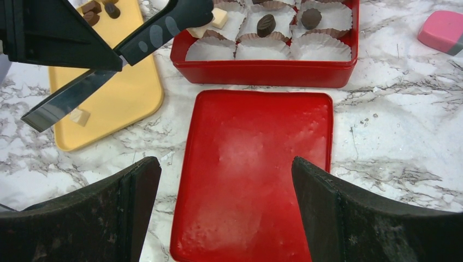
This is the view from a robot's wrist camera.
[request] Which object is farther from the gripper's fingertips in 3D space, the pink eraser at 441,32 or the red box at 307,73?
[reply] the pink eraser
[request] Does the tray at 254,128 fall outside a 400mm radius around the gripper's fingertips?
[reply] no
